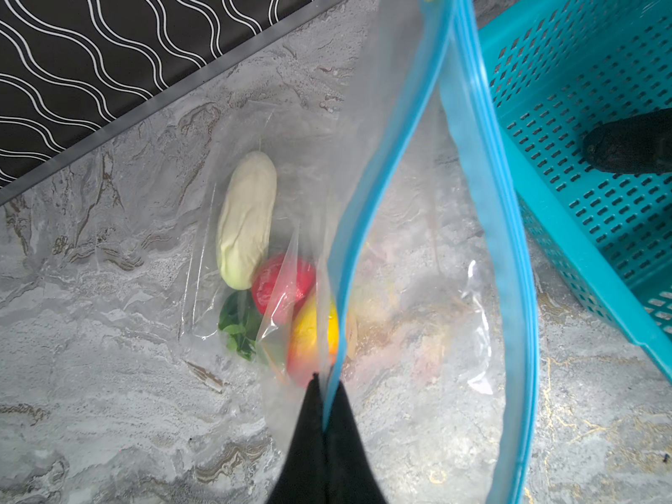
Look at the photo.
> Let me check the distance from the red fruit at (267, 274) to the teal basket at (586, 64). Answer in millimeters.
366 mm
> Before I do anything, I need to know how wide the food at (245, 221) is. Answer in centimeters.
5 cm
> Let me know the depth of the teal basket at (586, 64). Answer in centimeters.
28 cm
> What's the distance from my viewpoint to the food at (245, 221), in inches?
10 in
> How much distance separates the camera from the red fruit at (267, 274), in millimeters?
274 mm
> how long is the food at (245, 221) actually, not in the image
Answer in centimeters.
13 cm
